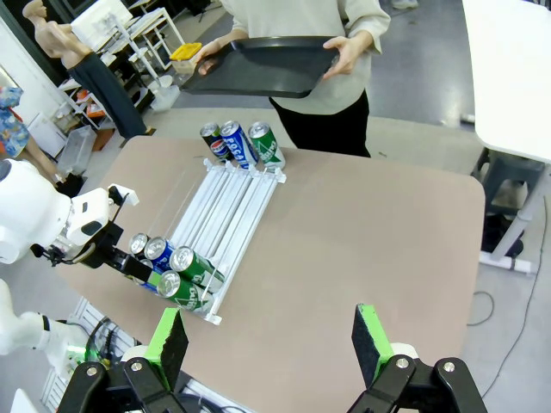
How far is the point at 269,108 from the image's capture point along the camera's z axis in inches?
92.63

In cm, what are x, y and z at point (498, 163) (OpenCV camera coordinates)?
(97.5, -21.2, 111.6)

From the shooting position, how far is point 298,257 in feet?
2.08

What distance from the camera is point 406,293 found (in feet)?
1.73

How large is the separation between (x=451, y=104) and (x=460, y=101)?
8.1cm

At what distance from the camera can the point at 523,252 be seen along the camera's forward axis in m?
1.25

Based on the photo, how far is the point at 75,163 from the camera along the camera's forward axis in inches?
108.56

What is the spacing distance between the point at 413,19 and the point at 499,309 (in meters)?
2.82

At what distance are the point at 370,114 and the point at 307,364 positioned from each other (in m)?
1.87

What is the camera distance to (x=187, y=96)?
2895 mm

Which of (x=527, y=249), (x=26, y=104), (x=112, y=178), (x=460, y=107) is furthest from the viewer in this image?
(x=26, y=104)

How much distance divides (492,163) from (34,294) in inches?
139.44

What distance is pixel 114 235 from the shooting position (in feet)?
1.53

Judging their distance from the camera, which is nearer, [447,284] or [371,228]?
[447,284]

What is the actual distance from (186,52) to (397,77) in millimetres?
2187

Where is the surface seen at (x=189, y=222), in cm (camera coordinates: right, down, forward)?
(-21.8, 2.6, 77.1)

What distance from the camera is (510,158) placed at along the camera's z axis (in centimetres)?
107.9

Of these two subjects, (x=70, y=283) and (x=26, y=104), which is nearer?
(x=70, y=283)

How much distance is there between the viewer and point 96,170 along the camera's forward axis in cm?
277.6

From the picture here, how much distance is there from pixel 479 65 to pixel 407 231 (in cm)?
66.8

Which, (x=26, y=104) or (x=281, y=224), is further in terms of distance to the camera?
(x=26, y=104)

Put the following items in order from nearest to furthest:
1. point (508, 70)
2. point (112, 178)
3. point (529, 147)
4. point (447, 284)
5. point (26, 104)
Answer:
point (447, 284), point (529, 147), point (508, 70), point (112, 178), point (26, 104)

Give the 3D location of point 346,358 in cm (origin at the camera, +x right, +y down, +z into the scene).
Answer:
(12.5, 25.9, 50.2)
